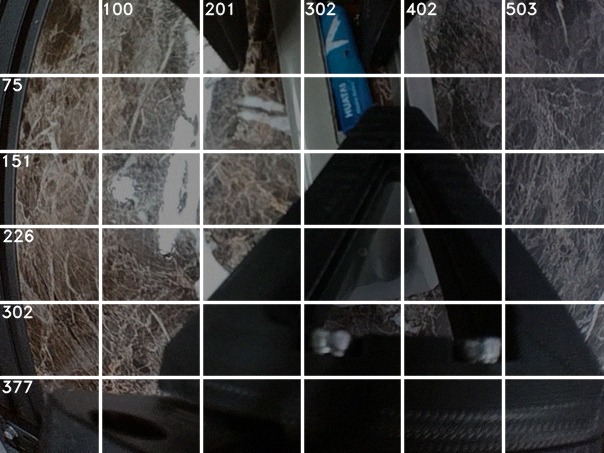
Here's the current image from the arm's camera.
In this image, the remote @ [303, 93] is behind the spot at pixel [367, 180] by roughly 2.6 centimetres.
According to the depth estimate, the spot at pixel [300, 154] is 9.9 centimetres from the camera.
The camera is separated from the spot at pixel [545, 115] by 11.2 centimetres.
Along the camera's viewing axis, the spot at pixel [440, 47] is 10.6 centimetres out.
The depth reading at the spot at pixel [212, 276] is 12.5 centimetres.
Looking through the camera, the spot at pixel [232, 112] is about 11.1 centimetres away.
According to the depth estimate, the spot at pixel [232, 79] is 10.8 centimetres from the camera.
